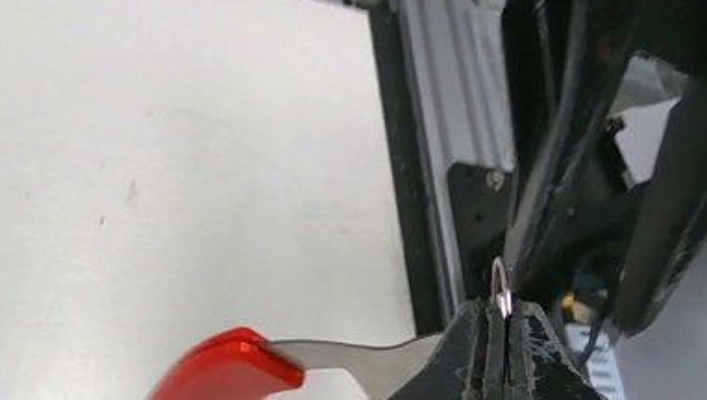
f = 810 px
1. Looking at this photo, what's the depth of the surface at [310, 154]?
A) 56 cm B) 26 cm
A)
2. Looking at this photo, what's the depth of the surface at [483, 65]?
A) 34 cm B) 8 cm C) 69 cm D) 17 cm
C)
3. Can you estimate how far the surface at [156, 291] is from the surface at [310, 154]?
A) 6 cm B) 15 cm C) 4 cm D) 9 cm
B)
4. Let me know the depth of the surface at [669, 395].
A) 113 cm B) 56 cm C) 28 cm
B)
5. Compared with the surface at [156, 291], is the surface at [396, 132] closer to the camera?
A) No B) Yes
A)
